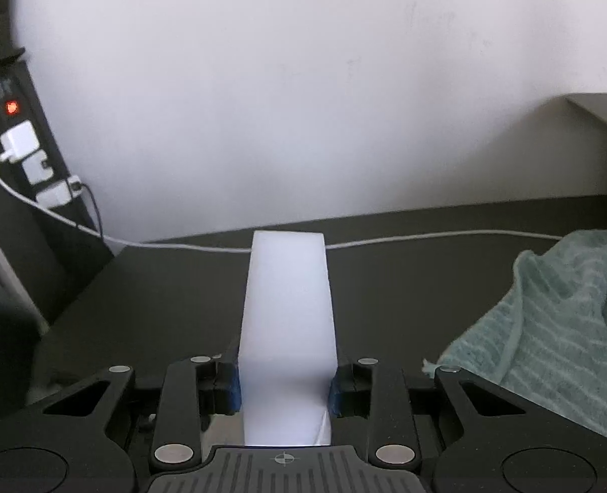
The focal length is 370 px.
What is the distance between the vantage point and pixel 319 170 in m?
0.515

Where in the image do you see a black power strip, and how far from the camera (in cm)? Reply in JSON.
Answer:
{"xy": [6, 91], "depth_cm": 49.4}

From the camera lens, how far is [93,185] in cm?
65.1

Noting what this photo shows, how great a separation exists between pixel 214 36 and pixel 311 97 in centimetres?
15.8

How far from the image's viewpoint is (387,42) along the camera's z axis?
1.283 feet

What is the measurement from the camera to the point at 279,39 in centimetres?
42.2

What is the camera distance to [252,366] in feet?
0.351

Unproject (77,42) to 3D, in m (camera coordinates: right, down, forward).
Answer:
(-0.378, -0.353, 0.480)

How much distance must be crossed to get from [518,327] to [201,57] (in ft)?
1.614

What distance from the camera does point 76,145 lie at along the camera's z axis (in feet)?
1.984

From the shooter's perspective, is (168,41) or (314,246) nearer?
(314,246)

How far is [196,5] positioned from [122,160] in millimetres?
308

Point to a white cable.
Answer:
(431,234)

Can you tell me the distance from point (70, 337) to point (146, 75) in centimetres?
40.3

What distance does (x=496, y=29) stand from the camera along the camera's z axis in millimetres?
337

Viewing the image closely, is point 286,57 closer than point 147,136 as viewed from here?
Yes

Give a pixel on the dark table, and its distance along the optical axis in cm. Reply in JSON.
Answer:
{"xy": [407, 295], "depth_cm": 34.6}

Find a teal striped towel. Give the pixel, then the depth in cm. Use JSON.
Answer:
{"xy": [583, 335], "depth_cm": 20.8}

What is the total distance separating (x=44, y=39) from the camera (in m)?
0.485

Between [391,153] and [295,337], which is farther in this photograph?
[391,153]

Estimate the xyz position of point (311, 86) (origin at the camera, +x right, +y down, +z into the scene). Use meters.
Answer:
(0.011, -0.206, 0.450)
